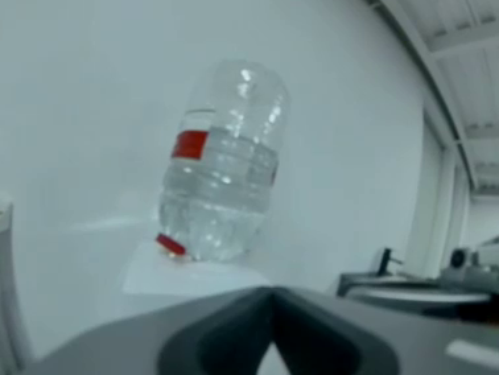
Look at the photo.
What's the minimum gripper opening that fits around the bottle seen at x=223, y=161? (in inches) Round it.
8 inches

The bottle seen at x=223, y=161 is how far from the camera? (in inches) Round it.
14 inches

